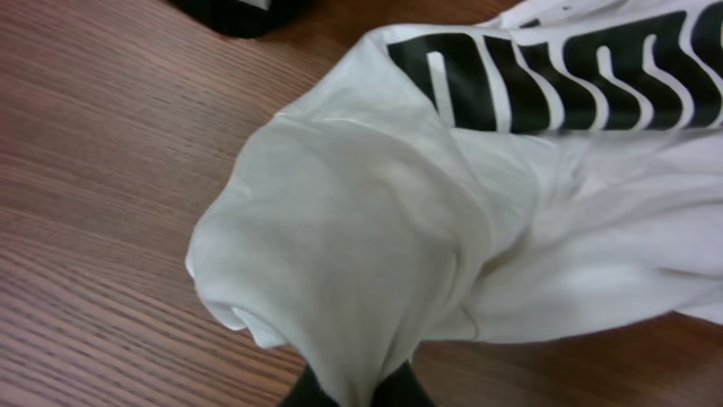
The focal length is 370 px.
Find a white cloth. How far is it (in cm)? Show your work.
Pixel: (576, 221)
Edge pixels: (428, 25), (502, 341)
Span in pixels = sqrt((502 - 428)^2 + (341 - 25)^2) = 325 px
Real span ≈ 18.9 cm
Distance from the camera = focal length * real span / span in pixels = 370 * 18.9 / 325 = 21.5 cm
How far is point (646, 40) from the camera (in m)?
0.22
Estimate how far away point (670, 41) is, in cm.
22.2
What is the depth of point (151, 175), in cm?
21.1
